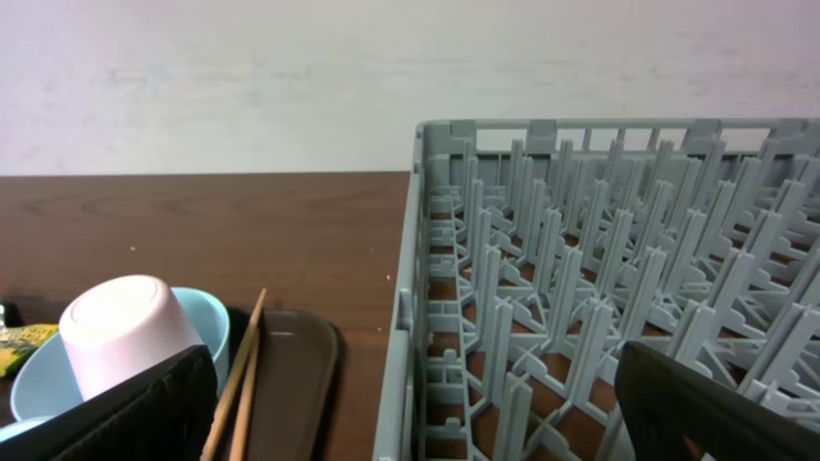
Which direction and how far sideways to align the fingertips with the cup near 126,328? Use inches. Reply in plain English.
Relative to the jaws, the side-to-side position of the cup near 126,328 is 6.1 inches left.
Which direction and how far sideways to align the fingertips with the yellow-green packet? Use inches. Reply in plain English.
Relative to the jaws, the side-to-side position of the yellow-green packet is 11.7 inches left.
From the fingertips, how far forward (along the gripper axis) is the yellow-green packet? Use inches. Reply in plain English.
Counting only the direction the gripper points, the yellow-green packet is ahead of the jaw tips by 7.1 inches.
How far forward until the jaws are level with the cup near 126,328? Use inches. Reply in plain English.
Ignoring sideways offset, the cup near 126,328 is ahead of the fingertips along the tool axis by 4.4 inches.
